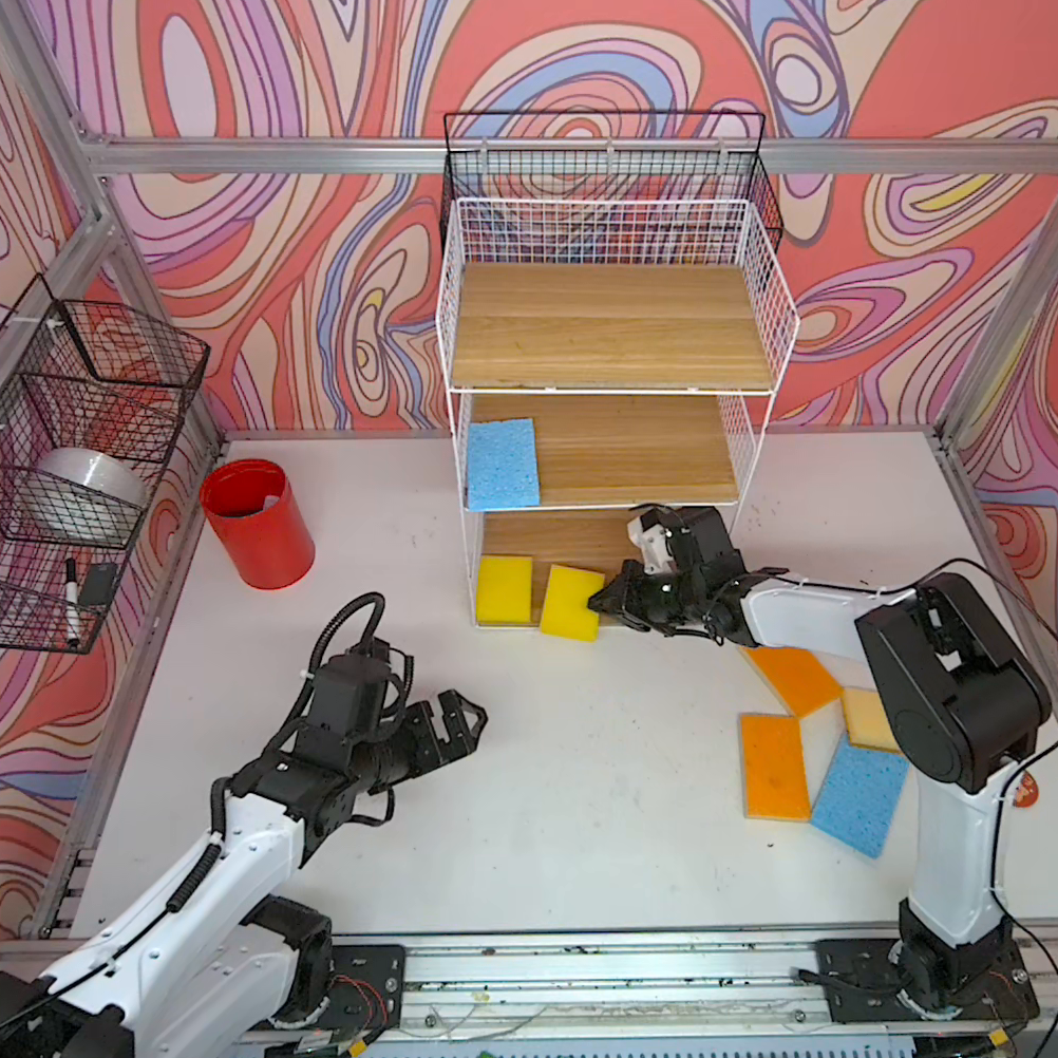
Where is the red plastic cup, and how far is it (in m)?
(256, 516), 0.940 m
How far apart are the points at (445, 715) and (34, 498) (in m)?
0.43
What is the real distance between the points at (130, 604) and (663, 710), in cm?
71.4
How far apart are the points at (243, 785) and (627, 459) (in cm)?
49.7
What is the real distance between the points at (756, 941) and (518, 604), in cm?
45.0
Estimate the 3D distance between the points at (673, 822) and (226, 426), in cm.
91.1
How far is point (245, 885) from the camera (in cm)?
52.7
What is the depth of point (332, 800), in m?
0.61
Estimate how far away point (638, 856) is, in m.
0.84
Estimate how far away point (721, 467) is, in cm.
85.1
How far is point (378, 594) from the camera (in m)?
0.71
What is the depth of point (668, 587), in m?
0.87
